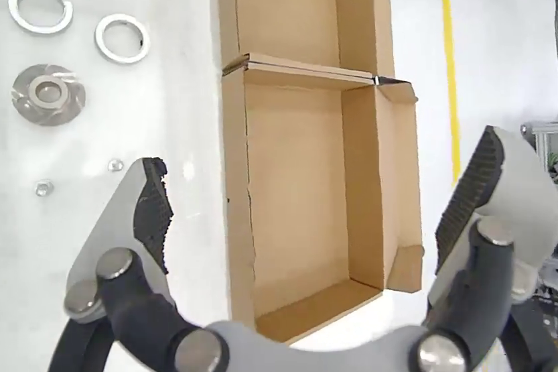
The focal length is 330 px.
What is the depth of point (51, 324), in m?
0.287
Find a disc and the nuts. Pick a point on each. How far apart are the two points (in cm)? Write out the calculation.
Disc: pixel (50, 95), depth ≈ 28.7 cm
Nuts: pixel (43, 187), depth ≈ 28.9 cm
Offset in the image plane ≈ 8.4 cm
Depth offset = 28.9 - 28.7 = 0.2 cm
Total distance = √(offset in the image plane² + depth offset²) = √(8.4² + 0.2²) = 8.4 cm
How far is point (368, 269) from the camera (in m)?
0.496
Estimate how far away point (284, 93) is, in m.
0.457
